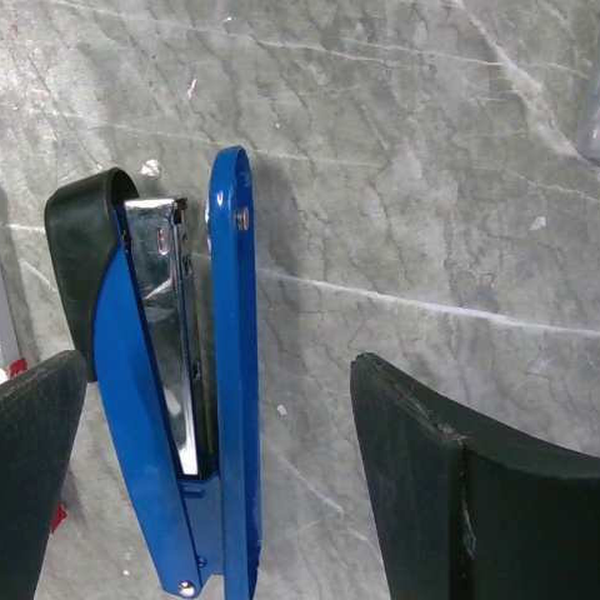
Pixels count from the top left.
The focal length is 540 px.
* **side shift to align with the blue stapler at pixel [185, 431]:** left: 1.1 centimetres
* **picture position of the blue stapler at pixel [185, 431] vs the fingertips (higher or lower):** lower
